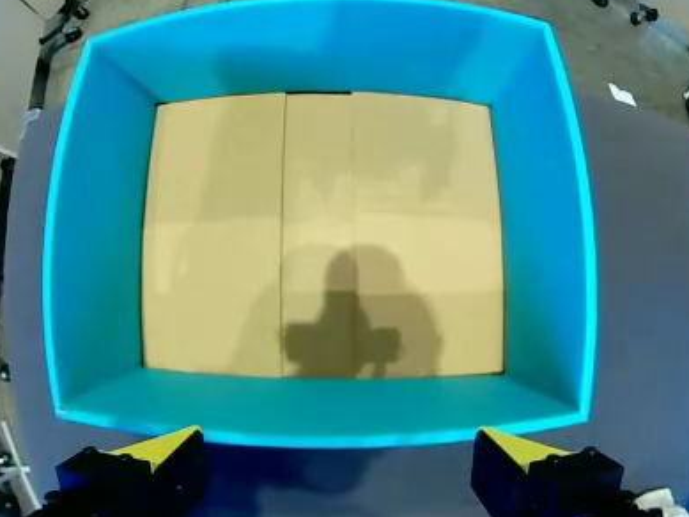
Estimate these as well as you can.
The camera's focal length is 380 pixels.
Tell me the distance between the surface at x=337, y=215 and the surface at x=112, y=379.
Answer:
9.9 inches
depth check: the surface at x=112, y=379 vs the surface at x=156, y=149, which is farther
Answer:
the surface at x=156, y=149
i need the depth for the surface at x=617, y=179
Answer:
14.1 inches
i need the depth for the surface at x=427, y=222
Answer:
13.5 inches
Quick one: the surface at x=397, y=301 nearer the lens than the surface at x=307, y=34?
Answer:
no
For this image, determine the depth of the surface at x=337, y=215.
Answer:
13.5 inches
